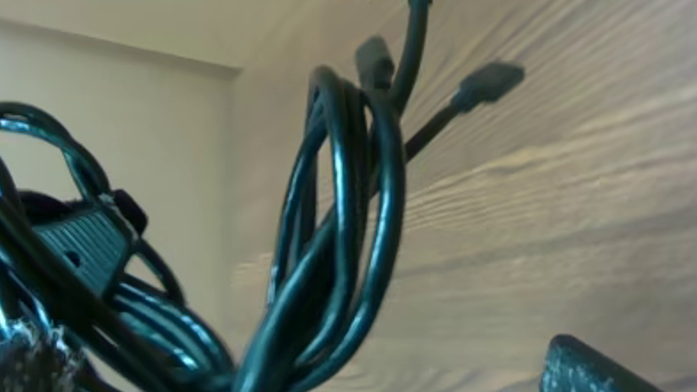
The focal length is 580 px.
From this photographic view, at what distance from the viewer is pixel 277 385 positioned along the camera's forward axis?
0.119 meters

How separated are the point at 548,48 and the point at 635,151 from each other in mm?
112

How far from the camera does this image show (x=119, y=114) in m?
1.057

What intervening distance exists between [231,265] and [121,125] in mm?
336

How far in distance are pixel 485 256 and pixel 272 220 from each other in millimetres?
466

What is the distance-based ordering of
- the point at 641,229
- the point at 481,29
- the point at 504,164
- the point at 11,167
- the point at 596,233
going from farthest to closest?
1. the point at 11,167
2. the point at 481,29
3. the point at 504,164
4. the point at 596,233
5. the point at 641,229

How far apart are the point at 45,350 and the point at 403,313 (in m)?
0.518

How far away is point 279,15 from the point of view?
3.045 feet

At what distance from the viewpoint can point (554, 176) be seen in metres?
0.433

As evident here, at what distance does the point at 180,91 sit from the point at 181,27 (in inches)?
7.34

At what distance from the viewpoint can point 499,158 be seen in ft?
1.583

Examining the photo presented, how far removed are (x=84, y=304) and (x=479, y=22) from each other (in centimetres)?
45.7

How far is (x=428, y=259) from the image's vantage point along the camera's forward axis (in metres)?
0.556

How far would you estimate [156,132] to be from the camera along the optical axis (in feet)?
3.554

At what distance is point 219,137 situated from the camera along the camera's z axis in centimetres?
113.7

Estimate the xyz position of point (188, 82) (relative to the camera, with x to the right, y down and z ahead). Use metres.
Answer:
(-0.322, -0.229, 1.129)

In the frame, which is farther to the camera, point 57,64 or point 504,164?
point 57,64

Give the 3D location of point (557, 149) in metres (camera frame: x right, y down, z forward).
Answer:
(0.153, -0.035, 0.431)

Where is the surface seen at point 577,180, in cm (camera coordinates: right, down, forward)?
(16.0, -1.2, 41.6)

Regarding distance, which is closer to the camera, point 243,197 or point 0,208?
point 0,208

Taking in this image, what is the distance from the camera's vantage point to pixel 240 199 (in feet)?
3.421

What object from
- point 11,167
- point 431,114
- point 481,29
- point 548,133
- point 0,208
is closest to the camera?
point 0,208

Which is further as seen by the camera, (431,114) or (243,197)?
(243,197)
